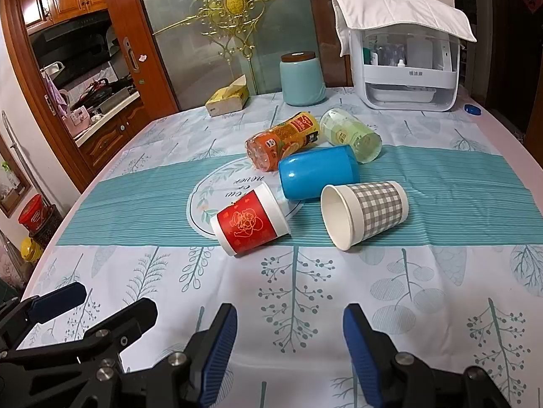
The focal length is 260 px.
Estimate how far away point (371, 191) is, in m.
0.259
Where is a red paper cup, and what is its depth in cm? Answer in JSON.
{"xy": [252, 221], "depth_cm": 27.2}
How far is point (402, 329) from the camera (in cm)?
22.0
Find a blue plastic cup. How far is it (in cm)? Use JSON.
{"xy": [306, 172], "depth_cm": 31.6}
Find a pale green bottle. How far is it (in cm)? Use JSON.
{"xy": [338, 126], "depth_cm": 37.8}
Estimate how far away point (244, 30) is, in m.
0.563
